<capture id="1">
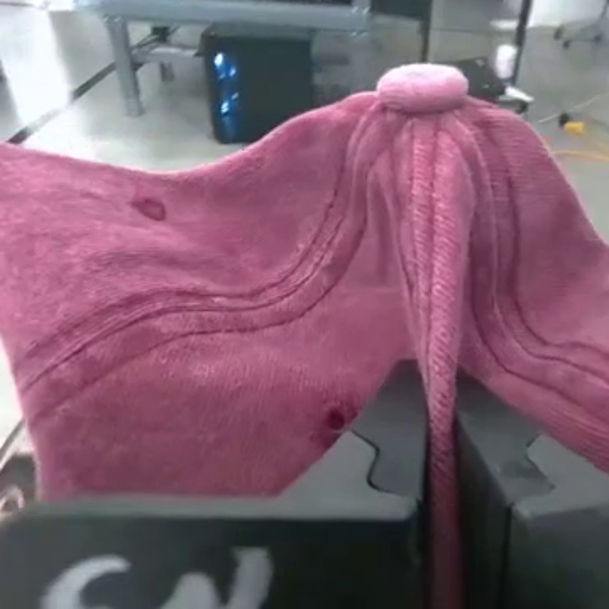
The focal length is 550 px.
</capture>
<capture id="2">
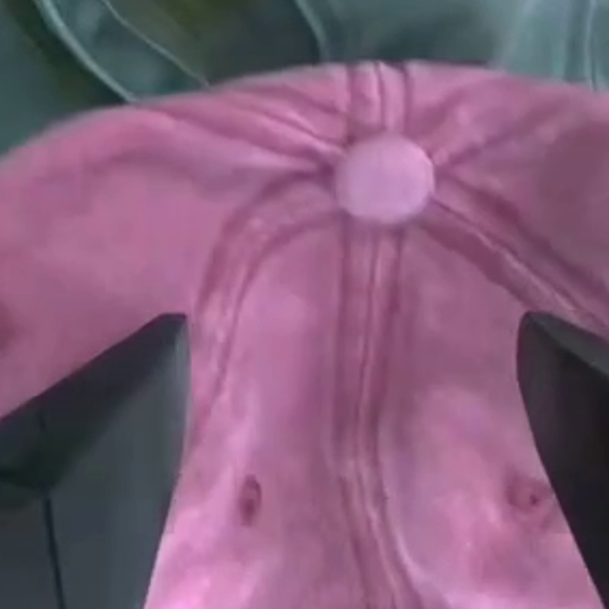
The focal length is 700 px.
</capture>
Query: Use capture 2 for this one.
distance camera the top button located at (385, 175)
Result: 115 millimetres.
